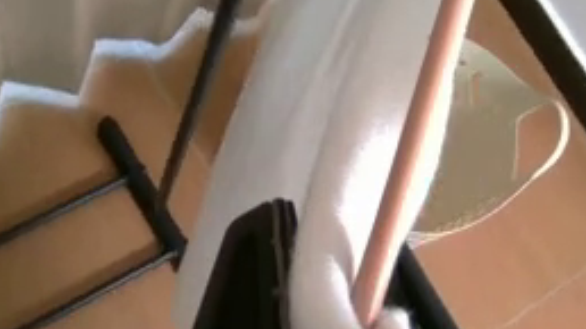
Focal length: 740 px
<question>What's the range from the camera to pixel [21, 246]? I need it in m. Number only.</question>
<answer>1.28</answer>
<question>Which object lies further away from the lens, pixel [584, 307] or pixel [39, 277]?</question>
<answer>pixel [584, 307]</answer>
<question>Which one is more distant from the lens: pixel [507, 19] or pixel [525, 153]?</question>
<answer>pixel [507, 19]</answer>
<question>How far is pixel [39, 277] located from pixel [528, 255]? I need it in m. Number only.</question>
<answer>0.98</answer>
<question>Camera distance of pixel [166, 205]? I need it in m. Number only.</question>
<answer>1.37</answer>
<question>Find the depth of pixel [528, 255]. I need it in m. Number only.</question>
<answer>1.55</answer>
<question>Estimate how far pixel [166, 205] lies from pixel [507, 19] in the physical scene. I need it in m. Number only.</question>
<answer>0.93</answer>
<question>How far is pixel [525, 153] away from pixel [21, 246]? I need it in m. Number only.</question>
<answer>0.89</answer>
